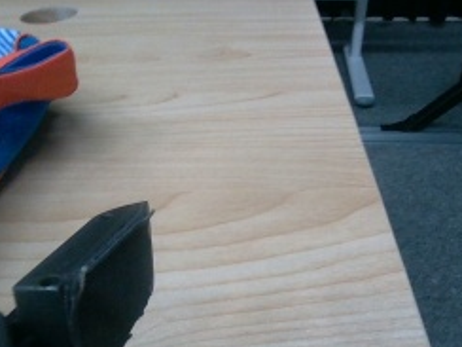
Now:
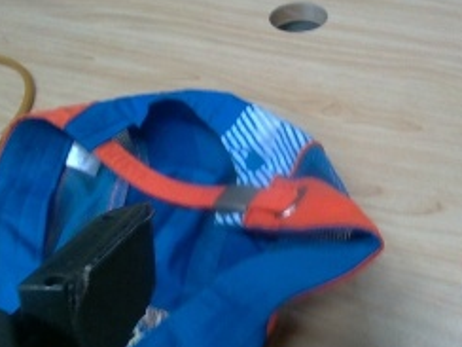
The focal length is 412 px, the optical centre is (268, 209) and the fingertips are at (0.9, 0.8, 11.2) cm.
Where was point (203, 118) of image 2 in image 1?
out of view
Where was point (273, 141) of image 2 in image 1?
out of view
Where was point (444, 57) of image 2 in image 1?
[177, 21]
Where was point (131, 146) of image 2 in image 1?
out of view
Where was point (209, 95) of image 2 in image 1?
out of view
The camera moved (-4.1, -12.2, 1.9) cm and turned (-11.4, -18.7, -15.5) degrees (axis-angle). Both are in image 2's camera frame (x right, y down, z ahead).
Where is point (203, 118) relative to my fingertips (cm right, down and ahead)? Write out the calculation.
Same point in image 1: out of view, so can't triangulate
Depth by eye ~ 22.4 cm
Right of the camera = (x - centre x) * depth / focal length = (203 - 268) * 22.4 / 412 = -3.5 cm
Down from the camera = (y - centre y) * depth / focal length = (118 - 209) * 22.4 / 412 = -4.9 cm
From the fingertips = (right, down, depth) - fingertips = (-3.5, -4.9, 22.4) - (0.9, 0.8, 11.2) = (-4.4, -5.7, 11.2) cm
If I closed now, would that point be between the fingertips? no
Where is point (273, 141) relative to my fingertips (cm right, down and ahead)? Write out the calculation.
Same point in image 1: out of view, so can't triangulate
Depth by eye ~ 20.0 cm
Right of the camera = (x - centre x) * depth / focal length = (273 - 268) * 20.0 / 412 = 0.2 cm
Down from the camera = (y - centre y) * depth / focal length = (141 - 209) * 20.0 / 412 = -3.3 cm
From the fingertips = (right, down, depth) - fingertips = (0.2, -3.3, 20.0) - (0.9, 0.8, 11.2) = (-0.7, -4.1, 8.8) cm
If I closed now, would that point be between the fingertips? no
